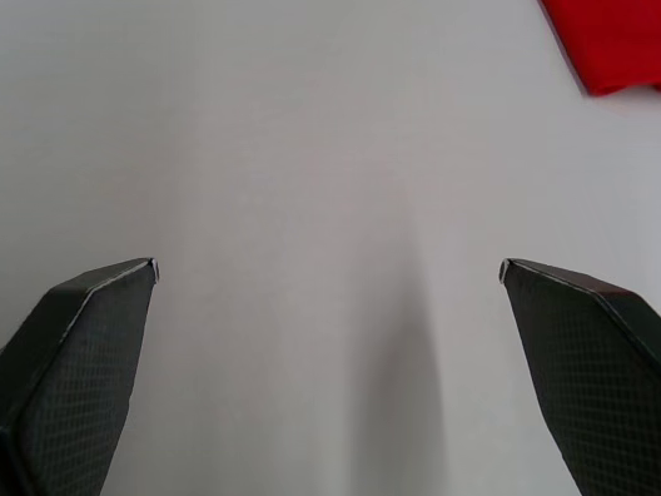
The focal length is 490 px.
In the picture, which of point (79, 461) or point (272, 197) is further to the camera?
point (272, 197)

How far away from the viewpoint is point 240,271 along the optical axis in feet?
0.385

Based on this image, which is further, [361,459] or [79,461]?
[361,459]

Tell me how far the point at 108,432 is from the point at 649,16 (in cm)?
24.4

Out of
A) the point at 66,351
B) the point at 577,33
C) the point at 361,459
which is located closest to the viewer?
the point at 66,351

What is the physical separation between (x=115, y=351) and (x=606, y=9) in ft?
0.724

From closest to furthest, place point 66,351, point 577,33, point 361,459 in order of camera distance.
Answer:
point 66,351 → point 361,459 → point 577,33

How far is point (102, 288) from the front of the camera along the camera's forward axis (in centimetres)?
7.1

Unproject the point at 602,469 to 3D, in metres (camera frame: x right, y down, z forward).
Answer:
(0.038, 0.031, 0.069)

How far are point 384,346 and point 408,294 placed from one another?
1.5cm

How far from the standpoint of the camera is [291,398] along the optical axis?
0.107m

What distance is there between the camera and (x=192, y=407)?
10.0 centimetres

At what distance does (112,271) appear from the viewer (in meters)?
0.082

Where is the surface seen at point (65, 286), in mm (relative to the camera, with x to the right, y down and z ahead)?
(-39, 6, 70)

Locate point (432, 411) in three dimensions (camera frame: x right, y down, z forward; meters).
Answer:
(0.023, 0.037, 0.113)

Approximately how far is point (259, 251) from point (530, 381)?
0.072 m

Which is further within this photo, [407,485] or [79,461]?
[407,485]

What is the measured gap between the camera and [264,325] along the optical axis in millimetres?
113

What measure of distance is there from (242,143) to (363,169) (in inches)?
1.35

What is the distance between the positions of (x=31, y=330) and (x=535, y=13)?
20.0 cm

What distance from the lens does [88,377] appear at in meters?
0.067

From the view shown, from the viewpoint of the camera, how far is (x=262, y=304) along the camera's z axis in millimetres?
115

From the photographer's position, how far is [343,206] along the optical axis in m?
0.131
